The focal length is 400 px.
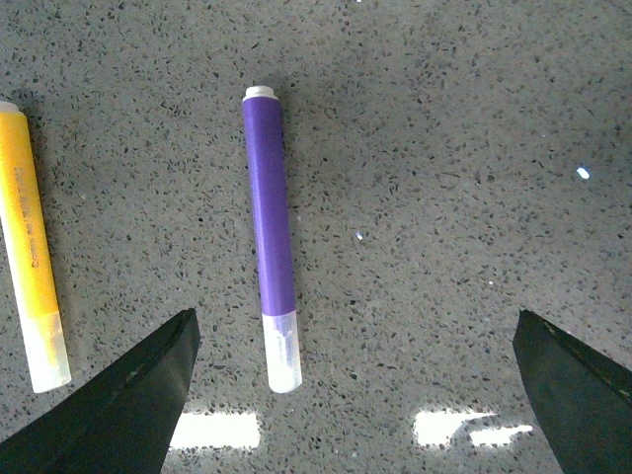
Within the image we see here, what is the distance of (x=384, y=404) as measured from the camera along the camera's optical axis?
0.180 metres

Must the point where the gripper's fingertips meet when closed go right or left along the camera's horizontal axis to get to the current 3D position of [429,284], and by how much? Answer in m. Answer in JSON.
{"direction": "right", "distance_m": 0.041}

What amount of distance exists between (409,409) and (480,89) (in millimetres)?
145

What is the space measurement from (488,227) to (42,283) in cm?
20.2

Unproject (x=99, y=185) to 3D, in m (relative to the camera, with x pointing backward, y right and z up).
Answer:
(-0.181, -0.100, 0.027)

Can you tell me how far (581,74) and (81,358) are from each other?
25.9cm

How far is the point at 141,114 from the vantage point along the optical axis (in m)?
0.177

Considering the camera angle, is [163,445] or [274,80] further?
[274,80]

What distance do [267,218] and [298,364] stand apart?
66 mm

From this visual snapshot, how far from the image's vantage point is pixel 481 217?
0.171m

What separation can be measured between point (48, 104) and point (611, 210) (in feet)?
0.838

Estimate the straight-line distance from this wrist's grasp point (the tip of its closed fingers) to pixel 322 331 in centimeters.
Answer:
8.1

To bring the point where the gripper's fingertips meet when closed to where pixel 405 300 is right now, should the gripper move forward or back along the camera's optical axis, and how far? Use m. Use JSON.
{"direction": "forward", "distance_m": 0.074}

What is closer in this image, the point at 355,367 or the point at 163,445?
the point at 163,445

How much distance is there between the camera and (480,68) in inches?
6.55

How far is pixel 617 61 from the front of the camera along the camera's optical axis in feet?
0.534

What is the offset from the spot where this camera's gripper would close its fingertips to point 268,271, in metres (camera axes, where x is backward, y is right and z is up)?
(-0.066, -0.029, 0.009)

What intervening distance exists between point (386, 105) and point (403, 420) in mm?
141

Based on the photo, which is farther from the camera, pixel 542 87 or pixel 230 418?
pixel 230 418

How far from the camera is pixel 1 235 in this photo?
0.611ft

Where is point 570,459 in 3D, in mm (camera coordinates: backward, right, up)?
(-82, 53, -45)

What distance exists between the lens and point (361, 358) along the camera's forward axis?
17.9cm

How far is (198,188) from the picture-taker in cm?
17.8

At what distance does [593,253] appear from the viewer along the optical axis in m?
0.169

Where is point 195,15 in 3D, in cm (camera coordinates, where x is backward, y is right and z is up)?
(-17.2, -5.3, 10.0)
